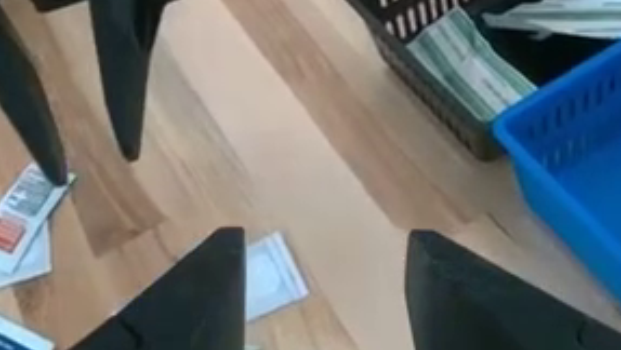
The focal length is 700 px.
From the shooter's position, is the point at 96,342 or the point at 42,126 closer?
the point at 96,342

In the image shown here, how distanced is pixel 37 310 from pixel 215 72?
6.31 inches

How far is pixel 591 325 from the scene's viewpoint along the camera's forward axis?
0.076 meters

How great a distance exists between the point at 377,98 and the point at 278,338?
5.37 inches

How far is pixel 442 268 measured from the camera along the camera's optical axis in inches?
3.61

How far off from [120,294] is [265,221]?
3.06 inches

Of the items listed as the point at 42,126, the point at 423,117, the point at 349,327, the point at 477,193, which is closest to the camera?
the point at 42,126

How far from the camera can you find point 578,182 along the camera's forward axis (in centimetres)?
32.3

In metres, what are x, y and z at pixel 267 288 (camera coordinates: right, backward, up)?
(-0.020, -0.323, -0.052)

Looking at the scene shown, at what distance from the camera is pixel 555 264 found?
30.8 centimetres

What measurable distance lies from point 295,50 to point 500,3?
0.381ft

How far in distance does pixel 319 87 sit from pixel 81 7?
7.19 inches

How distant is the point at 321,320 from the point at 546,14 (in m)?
0.187

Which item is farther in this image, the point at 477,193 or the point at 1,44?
the point at 477,193

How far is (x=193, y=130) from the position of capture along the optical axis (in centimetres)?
37.9

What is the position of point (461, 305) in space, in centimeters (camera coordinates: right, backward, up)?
(1.8, -8.5, -1.5)

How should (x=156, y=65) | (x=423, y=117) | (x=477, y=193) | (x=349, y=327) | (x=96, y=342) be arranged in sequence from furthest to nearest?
1. (x=156, y=65)
2. (x=423, y=117)
3. (x=477, y=193)
4. (x=349, y=327)
5. (x=96, y=342)

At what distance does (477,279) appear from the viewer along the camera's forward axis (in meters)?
0.088

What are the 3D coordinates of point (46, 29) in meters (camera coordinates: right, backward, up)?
(-0.174, -0.445, 0.096)

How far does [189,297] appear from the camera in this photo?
80mm

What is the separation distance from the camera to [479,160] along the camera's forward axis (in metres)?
0.340

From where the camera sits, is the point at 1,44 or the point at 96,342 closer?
the point at 96,342

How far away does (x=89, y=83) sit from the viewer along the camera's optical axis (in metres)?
0.411
